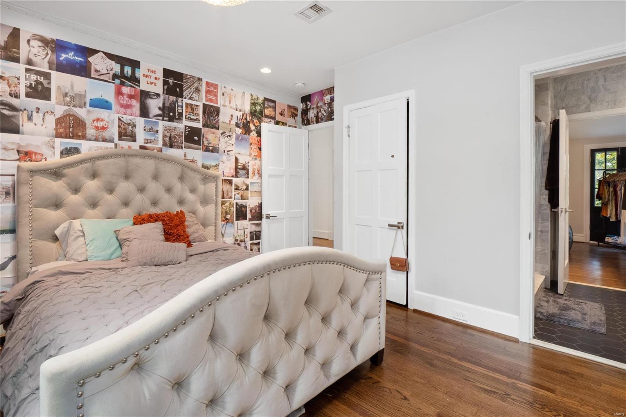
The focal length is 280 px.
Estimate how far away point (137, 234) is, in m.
2.228
